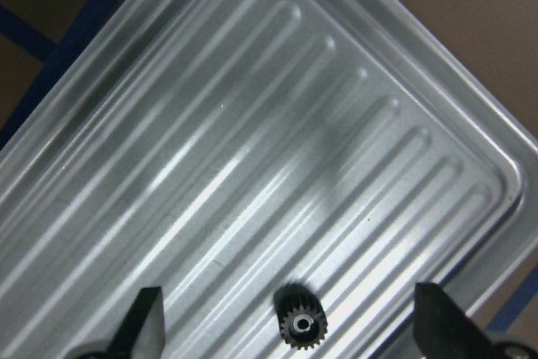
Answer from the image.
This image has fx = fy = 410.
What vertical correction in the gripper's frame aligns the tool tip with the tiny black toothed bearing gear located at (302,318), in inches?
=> down: 0.9 in
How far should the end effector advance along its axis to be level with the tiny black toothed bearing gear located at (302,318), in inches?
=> about 0.9 in
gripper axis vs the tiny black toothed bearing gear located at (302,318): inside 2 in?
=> yes
